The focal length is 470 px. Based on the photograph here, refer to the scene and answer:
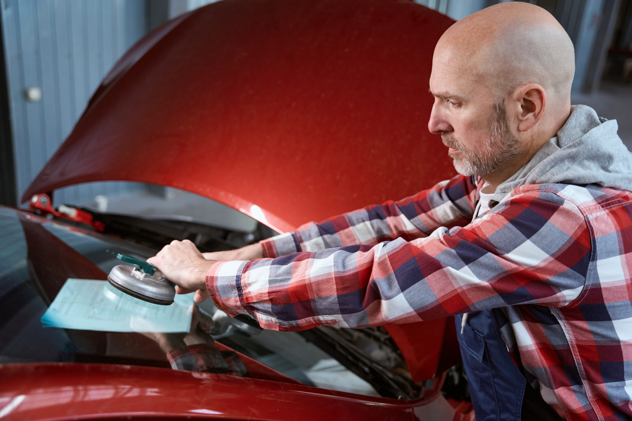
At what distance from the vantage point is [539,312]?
2.70 ft

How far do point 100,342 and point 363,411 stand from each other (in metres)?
0.49

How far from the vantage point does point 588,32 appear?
27.2 ft

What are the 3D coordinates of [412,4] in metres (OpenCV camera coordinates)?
(0.31, -0.67, 1.51)

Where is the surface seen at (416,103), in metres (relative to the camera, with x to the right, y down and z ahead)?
(0.28, -0.30, 1.29)

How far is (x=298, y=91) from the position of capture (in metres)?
1.37

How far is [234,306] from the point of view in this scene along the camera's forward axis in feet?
2.87

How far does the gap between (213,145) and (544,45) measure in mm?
890

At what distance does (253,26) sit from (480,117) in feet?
3.25

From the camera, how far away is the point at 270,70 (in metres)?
1.44

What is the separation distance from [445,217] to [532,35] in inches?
19.1

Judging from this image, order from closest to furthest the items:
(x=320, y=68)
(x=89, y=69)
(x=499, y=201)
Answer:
(x=499, y=201) < (x=320, y=68) < (x=89, y=69)

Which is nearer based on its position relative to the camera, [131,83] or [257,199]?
[257,199]

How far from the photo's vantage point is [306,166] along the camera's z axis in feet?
4.18

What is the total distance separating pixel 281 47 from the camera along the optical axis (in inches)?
57.9

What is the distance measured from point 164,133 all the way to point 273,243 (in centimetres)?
56

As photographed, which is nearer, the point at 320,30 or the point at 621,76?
the point at 320,30

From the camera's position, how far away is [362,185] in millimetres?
1261

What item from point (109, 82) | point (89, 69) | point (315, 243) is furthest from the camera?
point (89, 69)

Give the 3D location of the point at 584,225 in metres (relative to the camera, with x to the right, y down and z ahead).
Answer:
(0.42, 0.02, 0.74)

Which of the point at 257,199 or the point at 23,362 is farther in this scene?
the point at 257,199

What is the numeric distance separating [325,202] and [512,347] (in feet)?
1.86

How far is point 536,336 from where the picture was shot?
0.85m
